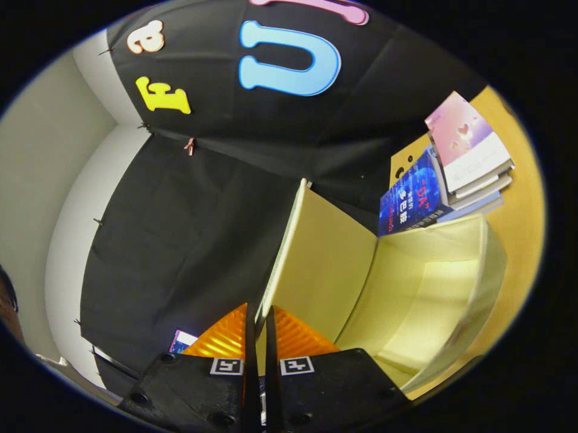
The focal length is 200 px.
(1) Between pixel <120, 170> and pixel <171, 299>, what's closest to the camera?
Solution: Pixel <171, 299>.
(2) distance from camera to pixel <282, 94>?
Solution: 572 millimetres.
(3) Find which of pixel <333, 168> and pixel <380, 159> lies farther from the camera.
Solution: Pixel <333, 168>.
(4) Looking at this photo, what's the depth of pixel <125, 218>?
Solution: 852 millimetres.
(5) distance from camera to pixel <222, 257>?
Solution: 881 millimetres.
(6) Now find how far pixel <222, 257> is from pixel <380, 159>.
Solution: 890 millimetres.
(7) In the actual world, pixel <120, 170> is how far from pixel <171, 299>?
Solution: 1457 millimetres.
